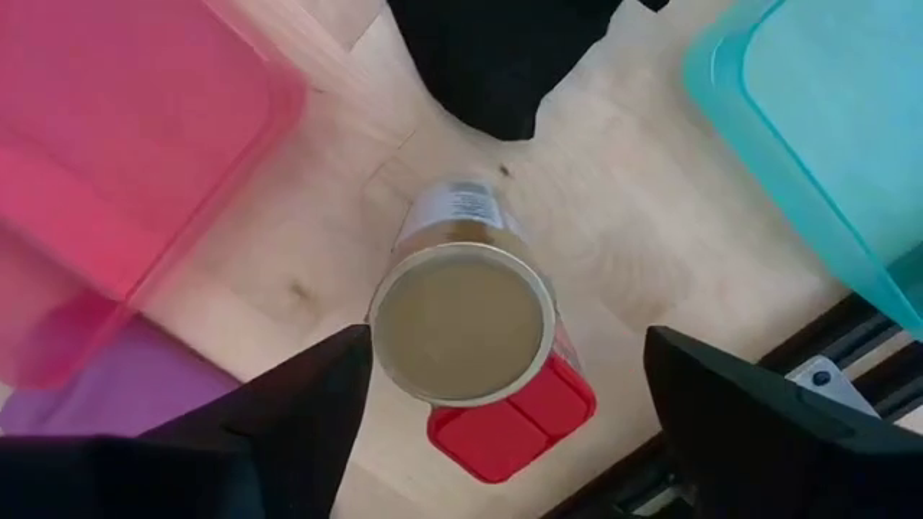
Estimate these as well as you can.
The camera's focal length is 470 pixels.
how much do we translate the arm in the plane at right angles to the fingers to target the teal tray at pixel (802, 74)
In centimetres, please.
=> Just 15.3 cm right and 6.2 cm up.
What is the depth gap between the gripper fingertips and the teal tray, along the approach direction only in centimetres?
=> 14.5 cm in the pointing direction.
